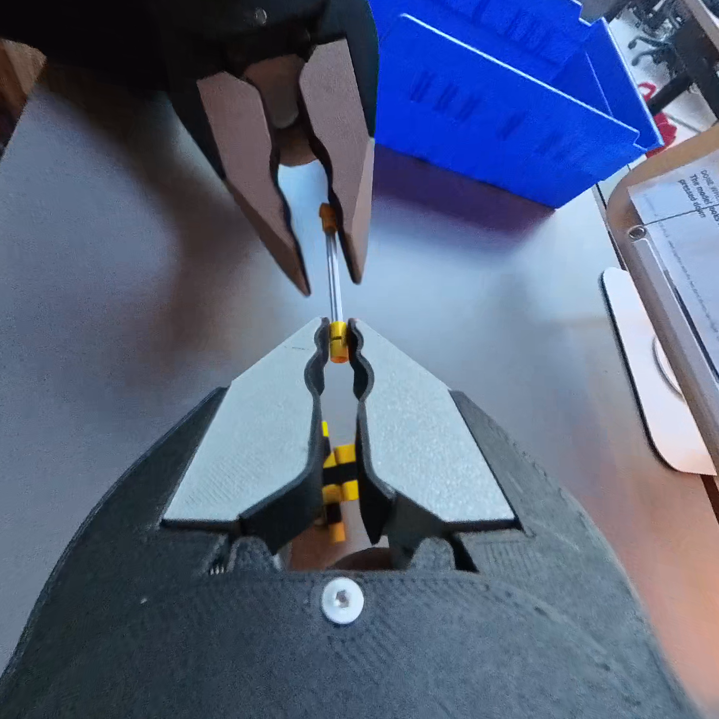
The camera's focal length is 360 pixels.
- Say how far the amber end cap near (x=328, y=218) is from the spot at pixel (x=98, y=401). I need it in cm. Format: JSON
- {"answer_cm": 15.3}
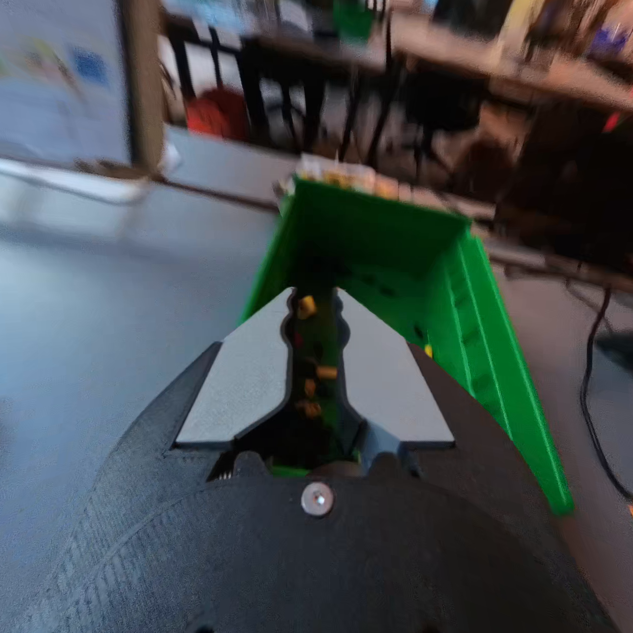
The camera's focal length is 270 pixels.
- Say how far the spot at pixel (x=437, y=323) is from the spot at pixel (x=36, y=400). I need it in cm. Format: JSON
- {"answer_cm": 39.3}
